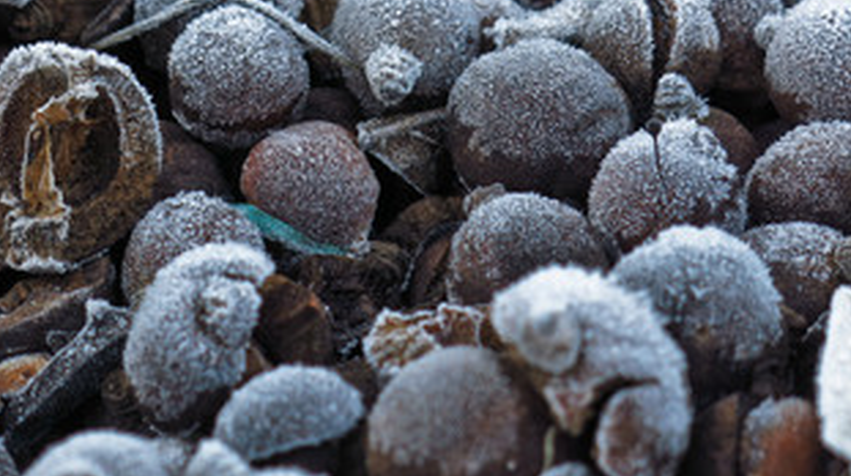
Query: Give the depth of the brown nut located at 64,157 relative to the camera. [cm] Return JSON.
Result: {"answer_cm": 32.6}
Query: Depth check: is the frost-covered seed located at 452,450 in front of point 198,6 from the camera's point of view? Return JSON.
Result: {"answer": true}
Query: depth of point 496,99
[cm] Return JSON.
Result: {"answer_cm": 32.9}
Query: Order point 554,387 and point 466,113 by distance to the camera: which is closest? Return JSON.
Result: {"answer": "point 554,387"}
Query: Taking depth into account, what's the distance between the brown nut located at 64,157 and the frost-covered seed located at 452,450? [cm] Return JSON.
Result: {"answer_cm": 8.9}
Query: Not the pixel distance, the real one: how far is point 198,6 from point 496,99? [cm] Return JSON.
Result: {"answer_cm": 5.5}
